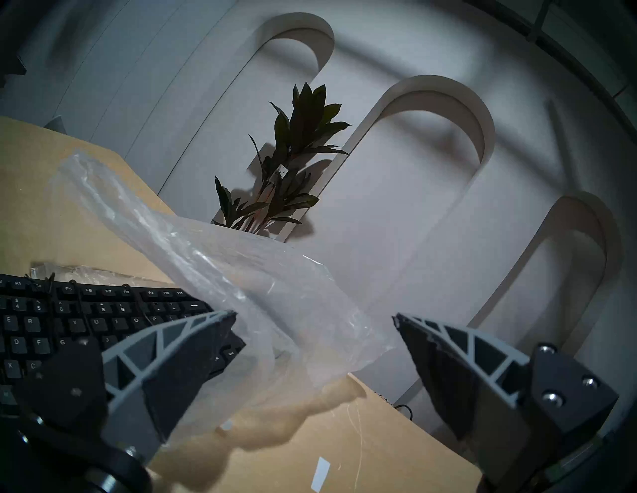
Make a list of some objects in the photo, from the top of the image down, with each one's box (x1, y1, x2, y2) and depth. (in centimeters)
- green potted plant: [211, 83, 349, 234]; 156.0 cm
- white paper piece: [311, 457, 330, 493]; 22.7 cm

